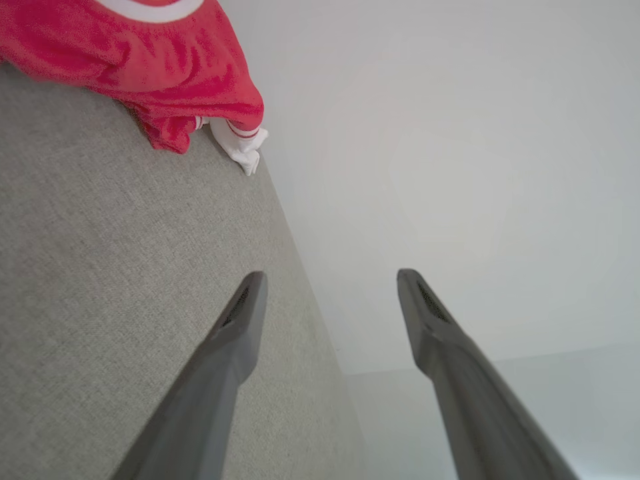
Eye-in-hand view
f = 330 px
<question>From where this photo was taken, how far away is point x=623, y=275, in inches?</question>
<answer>23.1 inches.</answer>
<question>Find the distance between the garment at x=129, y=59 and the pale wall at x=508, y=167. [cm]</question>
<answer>54.6 centimetres.</answer>
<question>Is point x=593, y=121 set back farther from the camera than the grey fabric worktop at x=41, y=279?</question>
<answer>Yes.</answer>
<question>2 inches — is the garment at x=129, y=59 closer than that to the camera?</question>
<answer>No.</answer>
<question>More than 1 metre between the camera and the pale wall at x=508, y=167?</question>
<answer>No.</answer>
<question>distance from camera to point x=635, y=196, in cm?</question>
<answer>50.4 centimetres.</answer>
